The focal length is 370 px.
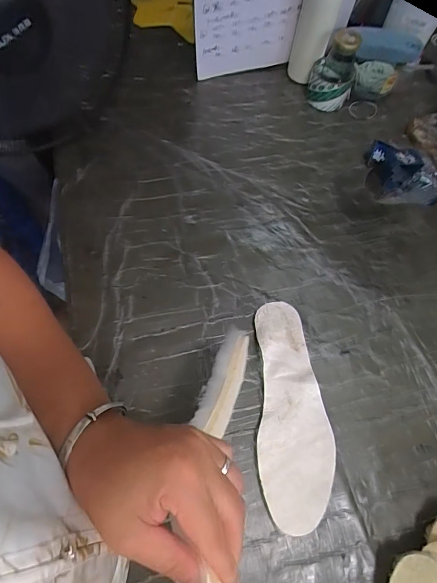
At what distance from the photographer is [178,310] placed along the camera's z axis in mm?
555

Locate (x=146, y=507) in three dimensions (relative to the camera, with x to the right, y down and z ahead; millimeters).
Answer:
(-41, 124, 215)

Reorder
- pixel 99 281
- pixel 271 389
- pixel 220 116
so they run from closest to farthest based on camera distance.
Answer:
pixel 271 389 < pixel 99 281 < pixel 220 116

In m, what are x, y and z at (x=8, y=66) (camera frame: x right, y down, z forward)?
(-0.287, -0.308, 0.512)

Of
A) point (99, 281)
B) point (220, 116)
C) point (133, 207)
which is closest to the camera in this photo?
point (99, 281)

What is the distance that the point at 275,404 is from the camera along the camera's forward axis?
1.613 ft

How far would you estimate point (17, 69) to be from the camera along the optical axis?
51.7 centimetres

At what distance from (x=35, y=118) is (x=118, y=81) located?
207 millimetres

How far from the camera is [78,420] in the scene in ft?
0.79

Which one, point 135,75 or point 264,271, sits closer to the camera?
point 264,271

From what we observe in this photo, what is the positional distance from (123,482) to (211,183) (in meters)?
0.53

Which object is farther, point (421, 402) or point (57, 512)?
point (421, 402)

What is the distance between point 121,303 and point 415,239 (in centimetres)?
48.9

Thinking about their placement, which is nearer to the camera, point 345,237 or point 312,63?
point 345,237

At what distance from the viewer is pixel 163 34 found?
2.701ft

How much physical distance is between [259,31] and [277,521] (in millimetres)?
805

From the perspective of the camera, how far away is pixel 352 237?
628 millimetres

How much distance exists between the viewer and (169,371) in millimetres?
515

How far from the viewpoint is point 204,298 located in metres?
0.56

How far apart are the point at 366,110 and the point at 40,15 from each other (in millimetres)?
617

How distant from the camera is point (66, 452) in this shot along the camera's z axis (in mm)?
235

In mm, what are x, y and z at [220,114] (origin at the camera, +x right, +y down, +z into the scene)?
(3, -338, 716)

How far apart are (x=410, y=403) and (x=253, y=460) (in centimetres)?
23.0
